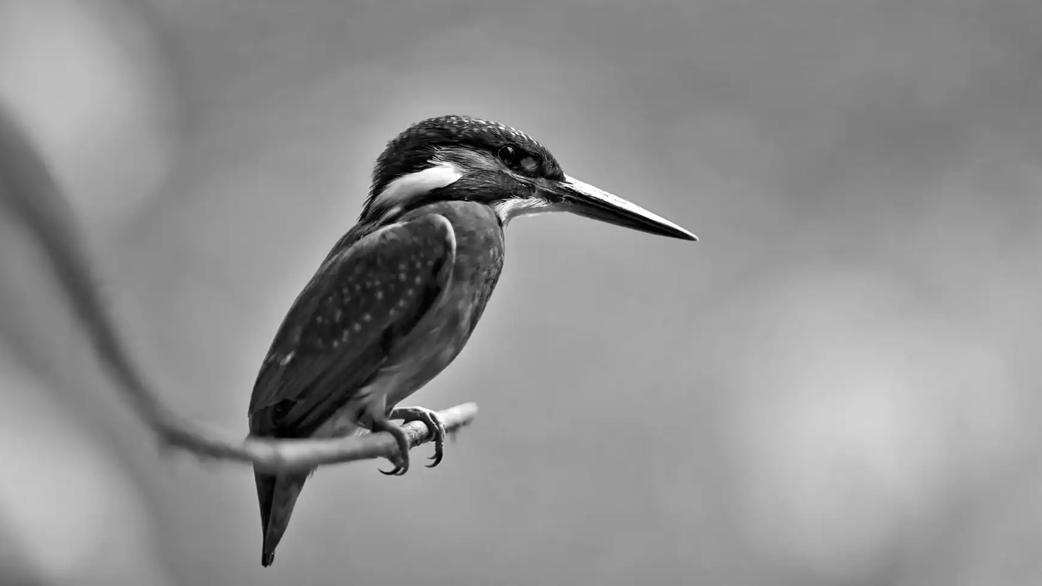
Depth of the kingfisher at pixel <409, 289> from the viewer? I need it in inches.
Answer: 15 in
